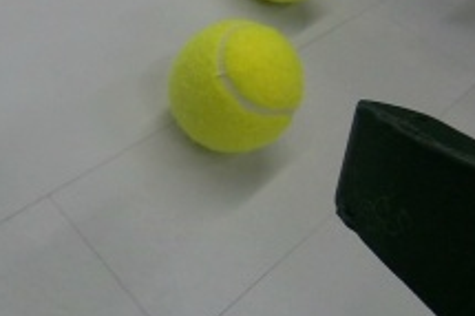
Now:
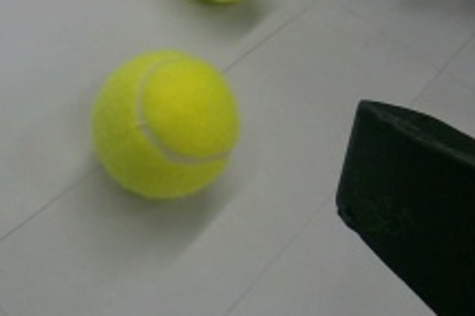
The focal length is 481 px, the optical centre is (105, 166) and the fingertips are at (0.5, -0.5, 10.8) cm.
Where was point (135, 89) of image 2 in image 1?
[217, 45]
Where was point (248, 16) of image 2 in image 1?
[302, 18]
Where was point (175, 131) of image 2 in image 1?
[251, 81]
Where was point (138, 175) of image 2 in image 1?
[213, 121]
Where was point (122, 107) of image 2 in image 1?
[204, 59]
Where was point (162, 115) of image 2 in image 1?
[241, 66]
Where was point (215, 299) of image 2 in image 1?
[273, 245]
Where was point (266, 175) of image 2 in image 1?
[318, 149]
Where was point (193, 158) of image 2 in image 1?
[264, 108]
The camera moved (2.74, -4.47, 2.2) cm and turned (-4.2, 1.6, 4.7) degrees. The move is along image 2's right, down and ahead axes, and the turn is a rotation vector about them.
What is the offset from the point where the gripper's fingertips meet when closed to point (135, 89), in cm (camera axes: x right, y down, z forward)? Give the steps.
Match in image 1: (217, 45)
Lens distortion: small
With the camera's turn undone = (217, 45) rotated by (4.2, -1.6, -4.7) degrees = (193, -1)
Shift in y = -1 - 89 = -90 px
Pixels from centre = -1 - 166 = -167 px
Depth = (focal length × move down - pixels from centre × move ahead) / shift = (481 × (-4.47) - (-167) × 2.2) / (-90) = (-2150.07 - (-367.4)) / (-90) = -1782.67 / (-90) = 19.8 cm
Right of the camera = (x - centre x) × depth / focal length = (135 - 105) × 19.8 / 481 = 1.2 cm
Down from the camera = (y - centre y) × depth / focal length = (89 - 166) × 19.8 / 481 = -3.2 cm
Offset = (right, down, depth) - fingertips = (1.2, -3.2, 19.8) - (0.5, -0.5, 10.8) = (0.7, -2.7, 9.0) cm
Is that point where the fingertips would close? no
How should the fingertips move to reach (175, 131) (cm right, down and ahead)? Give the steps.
Match in image 1: (251, 81)
Lens distortion: small
With the camera's turn undone = (251, 81) rotated by (4.2, -1.6, -4.7) degrees = (230, 34)
Shift in y = 34 - 131 = -97 px
Pixels from centre = 34 - 166 = -132 px
Depth = (focal length × move down - pixels from centre × move ahead) / shift = (481 × (-4.47) - (-132) × 2.2) / (-97) = (-2150.07 - (-290.4)) / (-97) = -1859.67 / (-97) = 19.2 cm
Right of the camera = (x - centre x) × depth / focal length = (175 - 105) × 19.2 / 481 = 2.8 cm
Down from the camera = (y - centre y) × depth / focal length = (131 - 166) × 19.2 / 481 = -1.4 cm
Offset = (right, down, depth) - fingertips = (2.8, -1.4, 19.2) - (0.5, -0.5, 10.8) = (2.3, -0.9, 8.4) cm
Is that point where the fingertips would close? no
